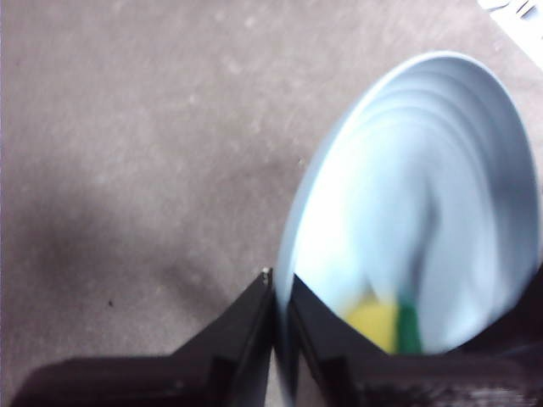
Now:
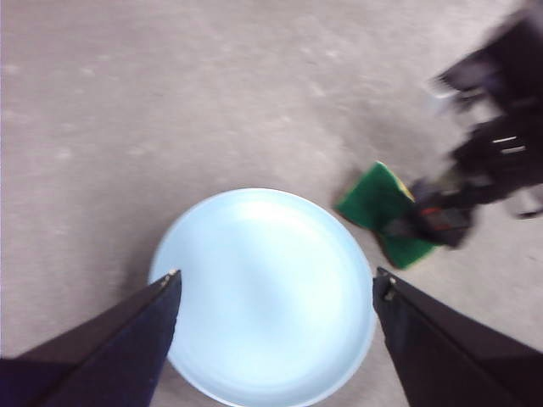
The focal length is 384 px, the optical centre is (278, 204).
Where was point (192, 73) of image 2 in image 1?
[64, 34]
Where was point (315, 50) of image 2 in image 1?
[226, 17]
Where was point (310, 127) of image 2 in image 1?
[220, 111]
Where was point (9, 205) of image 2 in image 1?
out of view
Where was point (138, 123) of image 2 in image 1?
out of view
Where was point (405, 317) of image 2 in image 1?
on the gripper
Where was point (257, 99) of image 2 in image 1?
[153, 73]
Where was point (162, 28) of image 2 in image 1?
out of view
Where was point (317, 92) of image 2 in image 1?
[229, 69]
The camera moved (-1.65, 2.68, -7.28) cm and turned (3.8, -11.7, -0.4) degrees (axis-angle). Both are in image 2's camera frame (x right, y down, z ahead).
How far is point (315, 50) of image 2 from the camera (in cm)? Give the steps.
Match in image 1: (226, 17)
Lens distortion: small
Without the rotation = (226, 17) rotated by (-3.8, 11.7, 0.4) degrees = (306, 49)
Disparity in x = 306 − 315 = -9 px, too small to triangulate
Depth ≈ 58.7 cm
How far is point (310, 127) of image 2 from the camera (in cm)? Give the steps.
Match in image 1: (220, 111)
Lens distortion: small
Without the rotation = (220, 111) rotated by (-3.8, 11.7, 0.4) degrees = (300, 138)
Disparity in y = 138 − 127 = 11 px
Pixels from centre = 138 − 204 = -66 px
Depth = (focal length × move down − pixels from centre × move ahead) / disparity = (384 × 2.68 − (-66) × (-7.28)) / 11 = (1029.12 − 480.48) / 11 = 548.64 / 11 = 49.9 cm
